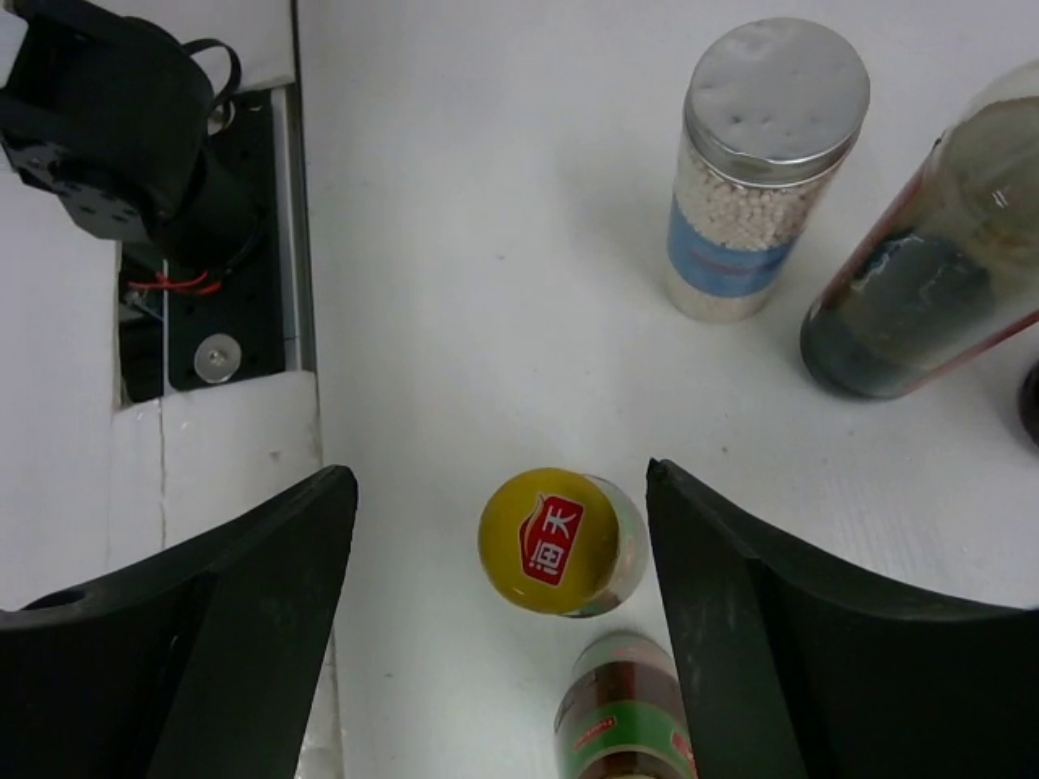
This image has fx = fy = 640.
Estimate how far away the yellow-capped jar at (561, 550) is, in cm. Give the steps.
True size ≈ 3.1 cm
Endpoints: (553, 612), (573, 473)
Apparent size = √((573 - 553)² + (612 - 473)²) = 140 px
Depth = focal length · true size / apparent size = 640 · 3.1 / 140 = 14.2 cm
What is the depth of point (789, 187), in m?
0.215
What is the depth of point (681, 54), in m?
0.385
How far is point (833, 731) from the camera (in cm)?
6.2
